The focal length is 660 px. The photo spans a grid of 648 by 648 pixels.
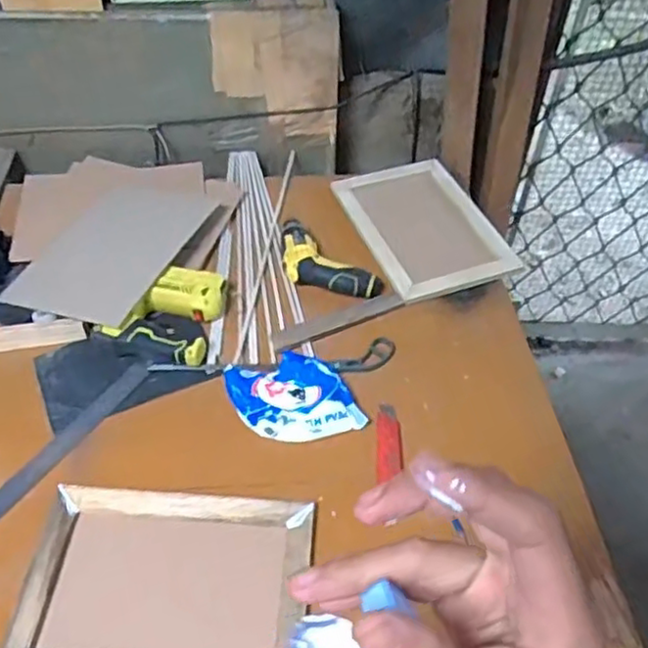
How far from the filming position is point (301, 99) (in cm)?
113.4

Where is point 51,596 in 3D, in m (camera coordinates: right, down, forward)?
(-0.281, 0.281, 0.681)

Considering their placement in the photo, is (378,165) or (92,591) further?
(378,165)

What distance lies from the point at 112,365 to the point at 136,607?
13.09 inches

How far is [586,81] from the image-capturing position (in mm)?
1336

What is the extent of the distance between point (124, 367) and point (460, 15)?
0.743 metres

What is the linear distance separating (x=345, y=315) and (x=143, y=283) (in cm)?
30.4

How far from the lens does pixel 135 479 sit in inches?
31.83

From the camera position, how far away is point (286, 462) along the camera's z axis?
82.6 cm

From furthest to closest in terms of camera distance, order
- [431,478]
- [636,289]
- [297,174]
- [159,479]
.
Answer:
[636,289] > [297,174] > [159,479] > [431,478]

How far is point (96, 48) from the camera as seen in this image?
1.083 metres

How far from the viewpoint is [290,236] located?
1009 millimetres

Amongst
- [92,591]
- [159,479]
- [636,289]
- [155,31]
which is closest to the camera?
[92,591]

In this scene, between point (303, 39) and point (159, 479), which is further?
point (303, 39)

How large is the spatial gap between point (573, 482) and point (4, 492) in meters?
0.665

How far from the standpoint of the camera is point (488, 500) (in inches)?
8.64

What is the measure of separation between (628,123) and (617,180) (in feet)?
0.512

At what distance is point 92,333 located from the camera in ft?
2.975

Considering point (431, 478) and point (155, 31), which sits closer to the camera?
point (431, 478)

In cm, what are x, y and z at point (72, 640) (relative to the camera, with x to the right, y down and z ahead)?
(-25.3, 31.9, 66.6)

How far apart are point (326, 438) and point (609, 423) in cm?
126.9

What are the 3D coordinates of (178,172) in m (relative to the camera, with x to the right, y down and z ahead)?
(-0.243, -0.253, 1.108)

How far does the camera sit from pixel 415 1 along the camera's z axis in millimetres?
1155
